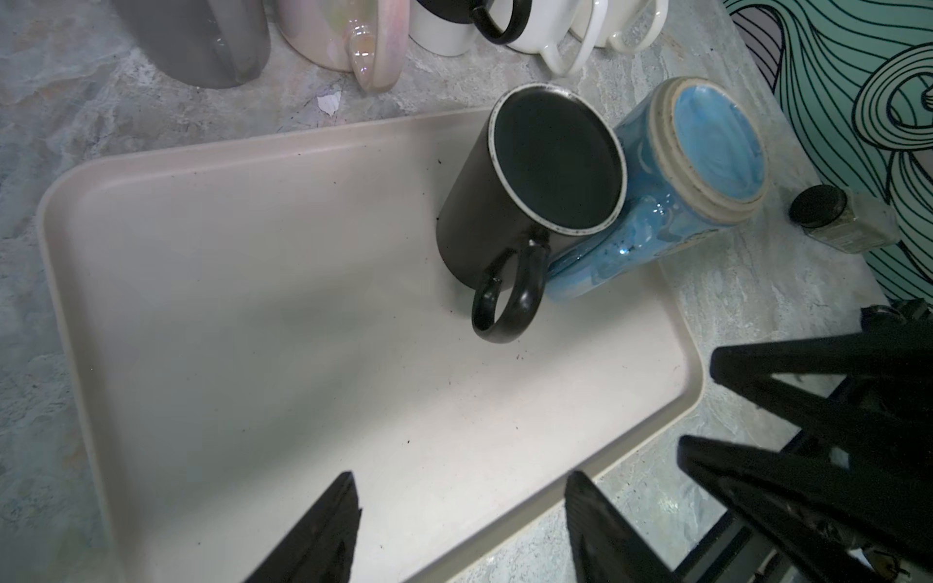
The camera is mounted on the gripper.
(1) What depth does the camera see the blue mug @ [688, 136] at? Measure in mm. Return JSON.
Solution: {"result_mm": 171}
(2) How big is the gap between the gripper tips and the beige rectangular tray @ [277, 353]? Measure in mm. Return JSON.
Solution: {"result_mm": 145}
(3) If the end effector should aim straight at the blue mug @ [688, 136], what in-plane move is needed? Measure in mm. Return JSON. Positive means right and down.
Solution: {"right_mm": 119, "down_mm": -81}
